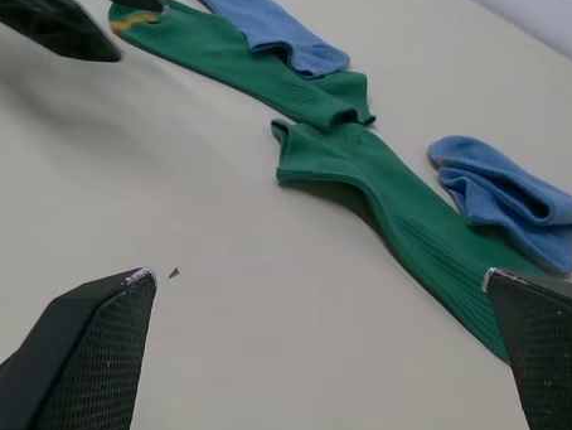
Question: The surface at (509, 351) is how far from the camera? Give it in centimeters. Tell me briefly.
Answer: The z-distance from the camera to the surface at (509, 351) is 9.3 cm.

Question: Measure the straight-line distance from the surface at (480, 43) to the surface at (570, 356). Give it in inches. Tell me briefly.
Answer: From the surface at (480, 43) to the surface at (570, 356) it is 22.9 in.

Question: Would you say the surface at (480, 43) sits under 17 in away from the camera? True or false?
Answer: false

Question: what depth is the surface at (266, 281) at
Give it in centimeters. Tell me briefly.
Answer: From the lens, the surface at (266, 281) is about 24.1 cm away.

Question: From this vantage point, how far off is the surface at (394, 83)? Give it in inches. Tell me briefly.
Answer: The distance between the lens and the surface at (394, 83) is 17.3 in.

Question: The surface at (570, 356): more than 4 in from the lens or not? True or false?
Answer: false

